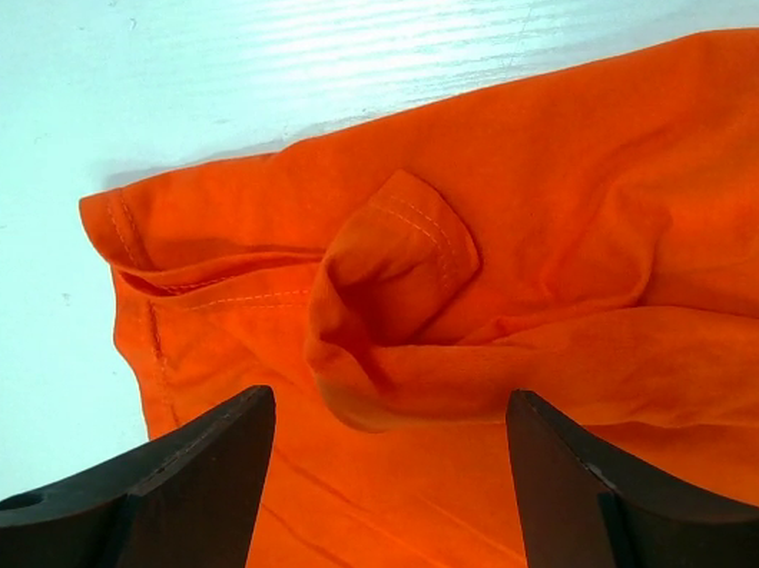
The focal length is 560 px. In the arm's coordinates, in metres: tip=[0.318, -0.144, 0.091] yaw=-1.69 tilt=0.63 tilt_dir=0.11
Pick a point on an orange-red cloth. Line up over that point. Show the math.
Orange-red cloth: at (629, 238)
Going straight down, the gripper lands at: (406, 365)
Gap right in the picture ≈ 0.070 m
Gap up in the picture ≈ 0.039 m
Picture right, in the arm's axes = (cos(yaw), sin(yaw)) = (cos(-1.69), sin(-1.69)) = (-0.119, -0.993)
Picture up, in the arm's axes = (-sin(yaw), cos(yaw)) = (0.993, -0.119)
Move = gap right × picture right + gap up × picture up = 0.070 × (-0.119, -0.993) + 0.039 × (0.993, -0.119) = (0.030, -0.074) m
New position = tip + move = (0.318, -0.144) + (0.030, -0.074) = (0.348, -0.218) m
Distance to move = √(0.030² + (-0.074)²) = 0.080 m
Lined up before the move (within 0.02 m)? 0.080 ≥ 0.02, so no
